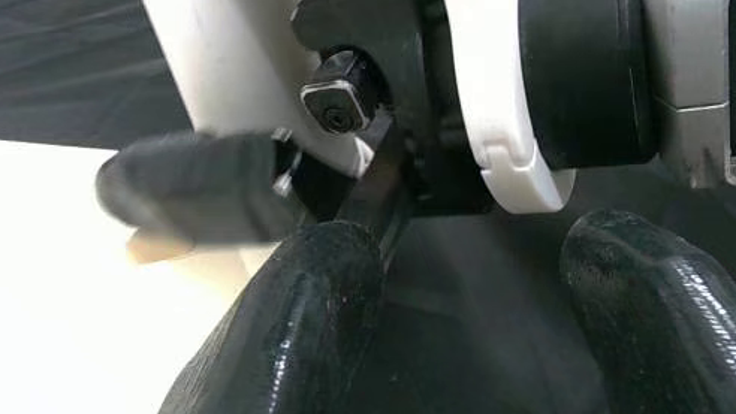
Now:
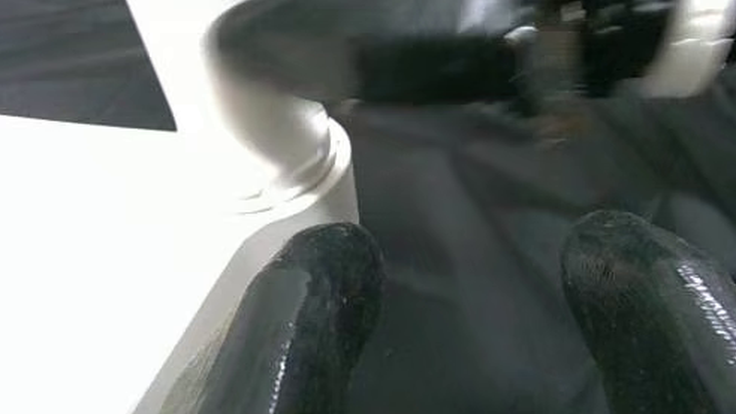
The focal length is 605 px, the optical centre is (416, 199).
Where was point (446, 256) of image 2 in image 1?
[450, 272]
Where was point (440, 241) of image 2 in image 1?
[443, 257]
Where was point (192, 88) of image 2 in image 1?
moved
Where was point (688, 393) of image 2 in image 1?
on the gripper
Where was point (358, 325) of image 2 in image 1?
on the gripper
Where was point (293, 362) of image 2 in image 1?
on the gripper
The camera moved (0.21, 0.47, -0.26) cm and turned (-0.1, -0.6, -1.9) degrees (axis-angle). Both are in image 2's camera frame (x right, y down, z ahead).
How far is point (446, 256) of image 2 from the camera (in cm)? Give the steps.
In image 1: (450, 272)
Lens distortion: small
Without the rotation = (450, 272) rotated by (0.1, 0.6, 1.9) degrees = (454, 272)
Parallax in y = 272 - 256 = 16 px
Pixels from centre = 272 - 199 = 73 px
Depth = (focal length · move down - pixels from centre · move ahead) / parallax = (605 · 0.47 - 73 · (-0.26)) / 16 = (284.35 - (-18.98)) / 16 = 303.33 / 16 = 19.0 cm
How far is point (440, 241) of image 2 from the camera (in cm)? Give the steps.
In image 1: (443, 257)
Lens distortion: small
Without the rotation = (443, 257) rotated by (0.1, 0.6, 1.9) degrees = (447, 257)
Parallax in y = 257 - 241 = 16 px
Pixels from centre = 257 - 199 = 58 px
Depth = (focal length · move down - pixels from centre · move ahead) / parallax = (605 · 0.47 - 58 · (-0.26)) / 16 = (284.35 - (-15.08)) / 16 = 299.43 / 16 = 18.7 cm
